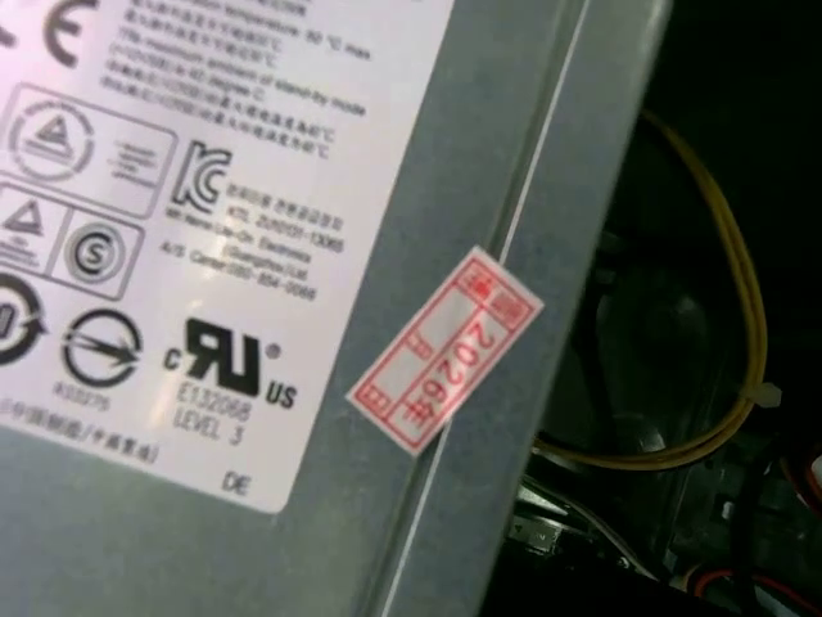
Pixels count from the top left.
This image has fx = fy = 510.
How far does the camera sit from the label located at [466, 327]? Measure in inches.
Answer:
1.5
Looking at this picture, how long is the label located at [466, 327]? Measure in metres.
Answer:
0.015
